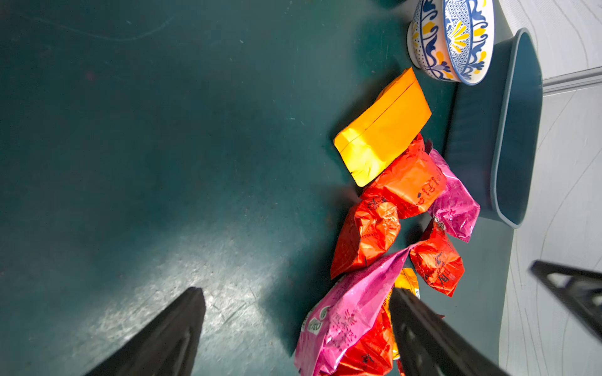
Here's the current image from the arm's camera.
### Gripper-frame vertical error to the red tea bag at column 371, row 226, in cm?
Down by 2.5 cm

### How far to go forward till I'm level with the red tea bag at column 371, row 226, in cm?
~8.5 cm

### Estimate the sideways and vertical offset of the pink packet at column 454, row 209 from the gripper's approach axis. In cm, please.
Right by 17.7 cm and down by 4.5 cm

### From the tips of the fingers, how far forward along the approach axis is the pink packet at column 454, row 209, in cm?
~13.9 cm

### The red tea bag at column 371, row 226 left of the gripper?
No

